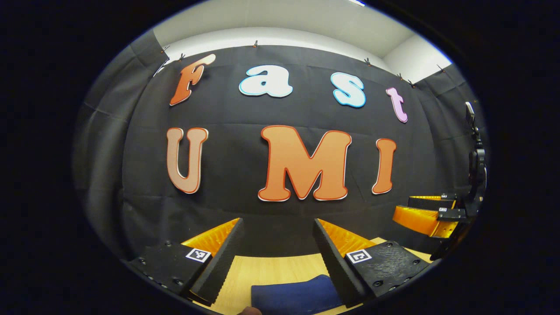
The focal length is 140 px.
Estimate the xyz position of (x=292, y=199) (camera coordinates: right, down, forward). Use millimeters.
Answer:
(49, 175, 534)

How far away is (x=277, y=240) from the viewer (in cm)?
53.5

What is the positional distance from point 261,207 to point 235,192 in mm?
122

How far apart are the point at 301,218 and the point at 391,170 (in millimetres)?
526

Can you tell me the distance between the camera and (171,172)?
0.483m

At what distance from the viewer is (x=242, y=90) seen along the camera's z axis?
496mm

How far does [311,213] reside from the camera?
541 millimetres

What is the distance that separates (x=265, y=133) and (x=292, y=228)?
18.13 inches

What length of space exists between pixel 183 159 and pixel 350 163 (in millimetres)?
692

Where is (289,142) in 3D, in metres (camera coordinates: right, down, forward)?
(0.036, -0.077, 0.508)

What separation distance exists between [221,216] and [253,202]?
162 millimetres

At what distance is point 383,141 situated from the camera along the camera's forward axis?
0.530 metres

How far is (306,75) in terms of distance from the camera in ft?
1.793

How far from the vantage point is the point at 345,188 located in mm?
528

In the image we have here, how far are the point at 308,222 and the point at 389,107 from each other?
2.682 feet

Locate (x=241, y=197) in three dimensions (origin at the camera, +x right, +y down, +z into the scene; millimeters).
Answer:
(-149, 160, 507)

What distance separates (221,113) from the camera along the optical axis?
1.606 feet

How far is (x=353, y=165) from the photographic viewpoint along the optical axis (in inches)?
20.48
